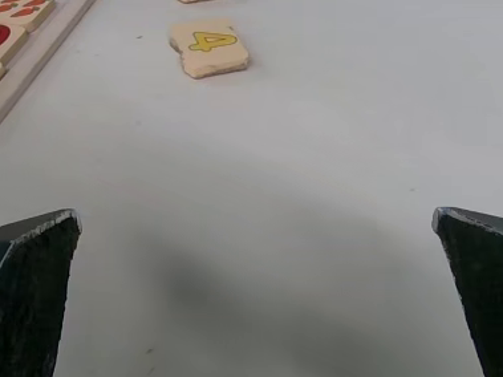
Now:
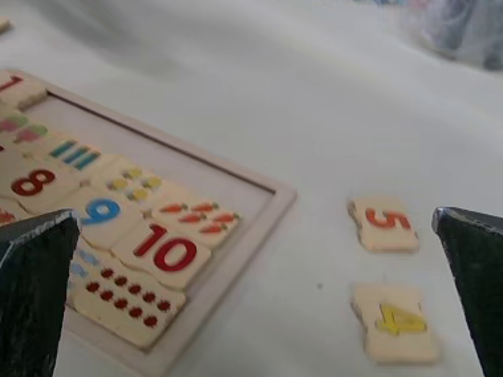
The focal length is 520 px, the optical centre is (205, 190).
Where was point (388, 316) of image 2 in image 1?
[201, 40]
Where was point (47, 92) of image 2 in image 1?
out of view
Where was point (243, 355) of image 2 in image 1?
[67, 96]
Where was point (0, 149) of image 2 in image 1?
out of view
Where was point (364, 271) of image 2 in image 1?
[180, 17]
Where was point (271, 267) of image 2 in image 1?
[88, 30]
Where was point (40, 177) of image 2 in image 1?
out of view
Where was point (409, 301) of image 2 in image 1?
[222, 27]
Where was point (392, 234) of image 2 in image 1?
out of view
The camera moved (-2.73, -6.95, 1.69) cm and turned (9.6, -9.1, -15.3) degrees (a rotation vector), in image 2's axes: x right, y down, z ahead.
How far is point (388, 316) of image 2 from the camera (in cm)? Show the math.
In image 1: (201, 40)
Lens distortion: small
Corrected for the turn = (201, 40) rotated by (-9.6, 9.1, 15.3) degrees = (310, 143)
Disparity in y = 143 - 316 = -173 px
Pixels from centre = 143 - 190 = -47 px
Depth = (focal length * move down - pixels from centre * move ahead) / disparity = (520 * (-6.95) - (-47) * 1.69) / (-173) = (-3614 - (-79.43)) / (-173) = -3534.57 / (-173) = 20.4 cm
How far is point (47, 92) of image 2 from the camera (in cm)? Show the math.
In image 1: out of view, so can't triangulate
Estimated depth ≈ 30.7 cm
